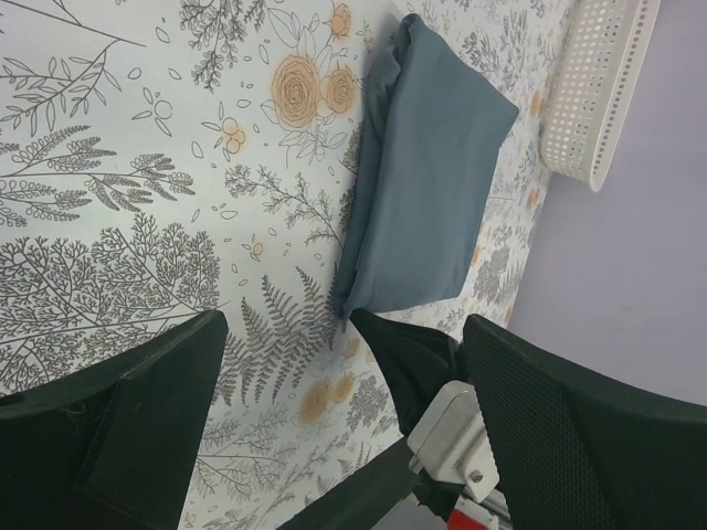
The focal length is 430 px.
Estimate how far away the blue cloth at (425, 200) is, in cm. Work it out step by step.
Real size ≈ 21.0 cm
Edges: (409, 307), (450, 49)
Size in the image = √((450 − 409)² + (307 − 49)²) = 261 px
Depth = focal length × real size ÷ size in the image = 430 × 21.0 ÷ 261 = 34.6 cm
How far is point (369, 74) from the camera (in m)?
0.293
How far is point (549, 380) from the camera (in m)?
0.087
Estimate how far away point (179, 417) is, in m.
0.111
